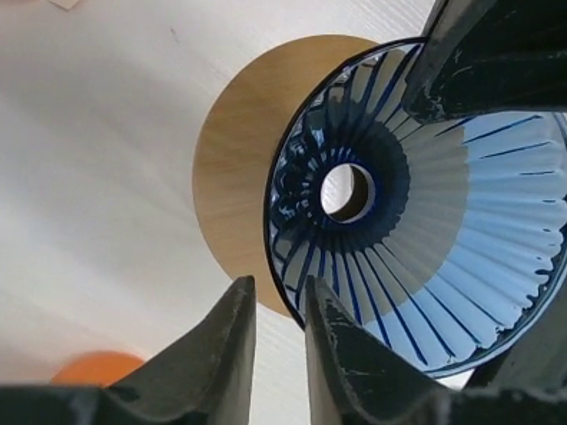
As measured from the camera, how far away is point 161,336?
359 mm

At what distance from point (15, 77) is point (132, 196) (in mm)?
97

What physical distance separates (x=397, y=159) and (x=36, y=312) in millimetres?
249

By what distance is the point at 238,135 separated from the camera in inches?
8.86

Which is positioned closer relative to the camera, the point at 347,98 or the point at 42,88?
the point at 347,98

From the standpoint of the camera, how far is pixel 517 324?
169mm

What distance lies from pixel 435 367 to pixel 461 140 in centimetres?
7.5

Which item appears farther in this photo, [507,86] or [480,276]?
[480,276]

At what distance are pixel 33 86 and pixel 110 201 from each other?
82 millimetres

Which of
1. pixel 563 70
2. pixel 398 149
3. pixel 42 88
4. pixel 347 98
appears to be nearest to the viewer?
pixel 563 70

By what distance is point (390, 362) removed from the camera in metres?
0.088

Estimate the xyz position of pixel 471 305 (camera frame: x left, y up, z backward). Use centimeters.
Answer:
(-6.0, -3.0, -17.8)

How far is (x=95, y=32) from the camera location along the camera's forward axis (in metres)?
0.343

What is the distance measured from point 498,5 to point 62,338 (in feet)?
1.023

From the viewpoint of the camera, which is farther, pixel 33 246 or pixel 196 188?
pixel 33 246

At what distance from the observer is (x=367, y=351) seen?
9.3 centimetres

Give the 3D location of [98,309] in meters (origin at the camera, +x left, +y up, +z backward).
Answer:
(0.116, -0.061, -0.348)

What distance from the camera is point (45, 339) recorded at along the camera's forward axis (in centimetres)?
34.1

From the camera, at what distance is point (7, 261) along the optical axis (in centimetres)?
33.4

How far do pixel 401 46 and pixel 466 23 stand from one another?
0.028 meters

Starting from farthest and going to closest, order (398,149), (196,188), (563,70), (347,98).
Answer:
(196,188)
(398,149)
(347,98)
(563,70)

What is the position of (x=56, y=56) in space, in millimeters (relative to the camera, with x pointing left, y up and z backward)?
(137, 94, -338)

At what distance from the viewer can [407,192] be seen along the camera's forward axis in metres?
0.206
